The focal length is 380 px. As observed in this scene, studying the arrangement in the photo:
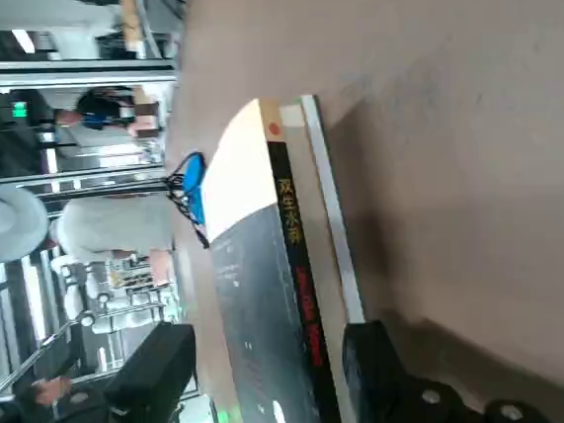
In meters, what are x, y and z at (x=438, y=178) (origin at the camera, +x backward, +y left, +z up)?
(-0.141, -0.059, 0.012)

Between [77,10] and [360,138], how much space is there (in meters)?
5.67

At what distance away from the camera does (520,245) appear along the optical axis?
0.369 feet

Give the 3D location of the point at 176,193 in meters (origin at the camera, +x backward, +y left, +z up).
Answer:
(-0.743, 0.203, 0.035)

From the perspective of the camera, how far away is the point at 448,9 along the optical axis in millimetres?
125

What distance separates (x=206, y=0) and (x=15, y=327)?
453.0 centimetres

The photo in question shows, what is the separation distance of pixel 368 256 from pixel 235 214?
7.6cm

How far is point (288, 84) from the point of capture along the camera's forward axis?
264 millimetres

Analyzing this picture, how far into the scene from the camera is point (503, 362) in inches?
4.91

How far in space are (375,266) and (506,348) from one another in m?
0.08

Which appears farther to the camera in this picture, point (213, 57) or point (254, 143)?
point (213, 57)

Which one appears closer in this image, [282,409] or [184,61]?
[282,409]

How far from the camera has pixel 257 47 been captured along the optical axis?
31.6cm

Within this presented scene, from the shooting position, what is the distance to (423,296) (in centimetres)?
16.0

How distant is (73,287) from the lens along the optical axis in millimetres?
2975

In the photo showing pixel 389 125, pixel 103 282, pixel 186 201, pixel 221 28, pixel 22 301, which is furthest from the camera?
pixel 22 301

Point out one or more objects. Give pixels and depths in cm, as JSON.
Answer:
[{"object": "book", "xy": [274, 266], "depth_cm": 17.4}]

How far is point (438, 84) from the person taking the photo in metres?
0.14
